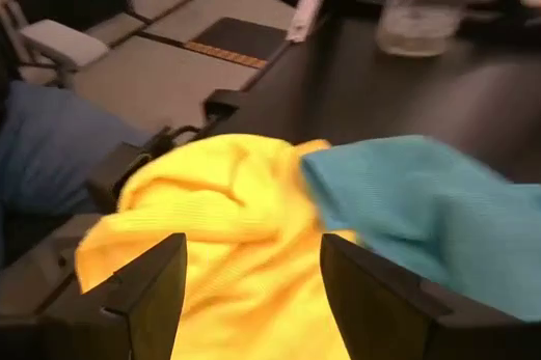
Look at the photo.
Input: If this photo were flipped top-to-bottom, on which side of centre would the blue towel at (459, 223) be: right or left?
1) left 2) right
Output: 2
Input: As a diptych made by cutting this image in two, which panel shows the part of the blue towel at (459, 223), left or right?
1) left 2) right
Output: 2
